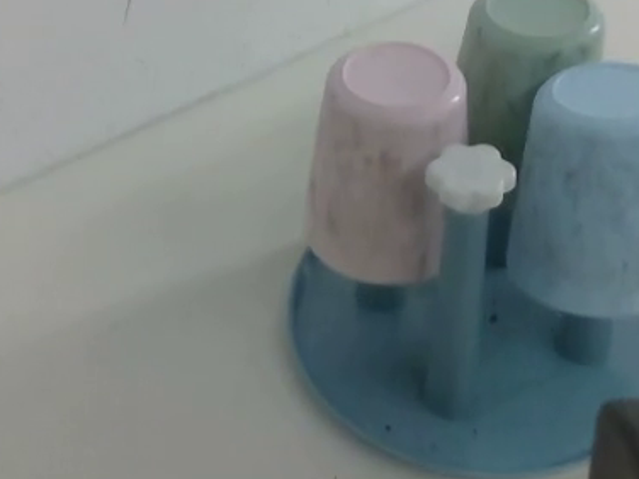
point <191, 379> vs point <169, 199>, which is further away
Reply in plain English. Of point <191, 379> and point <169, 199>, the more remote from the camera is point <169, 199>.
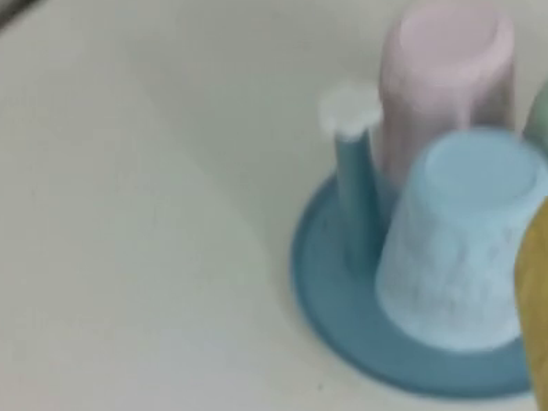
point <296, 163> vs point <368, 293>, which is further away
Reply in plain English. Of point <296, 163> and point <368, 293>, the more remote from the camera is point <296, 163>.
